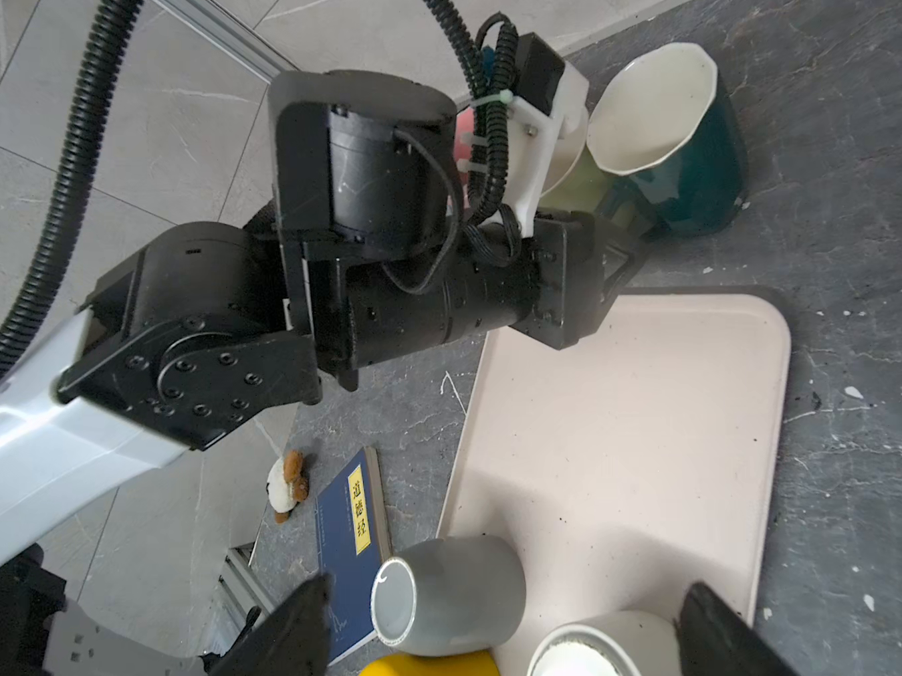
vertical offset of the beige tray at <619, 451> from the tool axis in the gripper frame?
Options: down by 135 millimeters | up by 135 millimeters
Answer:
down by 135 millimeters
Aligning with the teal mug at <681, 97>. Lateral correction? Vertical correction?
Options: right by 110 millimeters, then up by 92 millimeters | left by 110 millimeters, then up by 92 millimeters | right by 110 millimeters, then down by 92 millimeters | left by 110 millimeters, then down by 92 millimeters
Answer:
right by 110 millimeters, then up by 92 millimeters
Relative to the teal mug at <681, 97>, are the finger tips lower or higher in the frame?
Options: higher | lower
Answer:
lower
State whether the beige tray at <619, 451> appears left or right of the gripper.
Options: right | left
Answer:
right
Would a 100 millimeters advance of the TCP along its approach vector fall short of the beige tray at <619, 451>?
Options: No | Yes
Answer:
Yes
